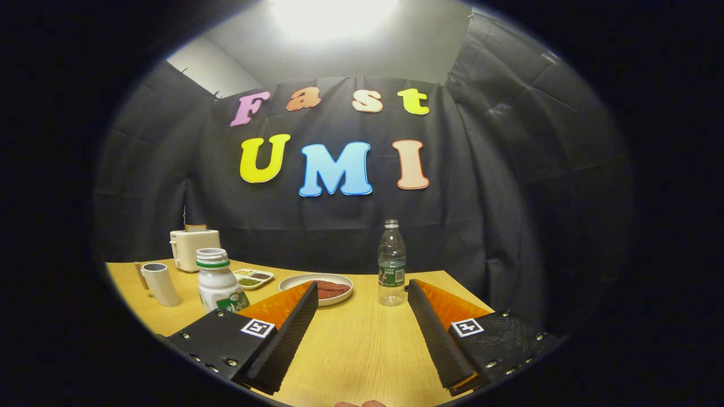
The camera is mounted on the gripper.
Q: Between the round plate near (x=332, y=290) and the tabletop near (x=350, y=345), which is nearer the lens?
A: The tabletop.
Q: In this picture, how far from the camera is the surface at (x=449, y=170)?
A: About 86 cm.
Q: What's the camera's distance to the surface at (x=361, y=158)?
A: About 88 cm.
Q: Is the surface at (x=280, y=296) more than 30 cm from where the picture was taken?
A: No.
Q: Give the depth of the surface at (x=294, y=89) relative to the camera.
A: About 92 cm.
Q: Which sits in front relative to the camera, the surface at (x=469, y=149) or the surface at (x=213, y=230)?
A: The surface at (x=213, y=230).
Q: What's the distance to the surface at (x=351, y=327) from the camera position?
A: About 29 cm.
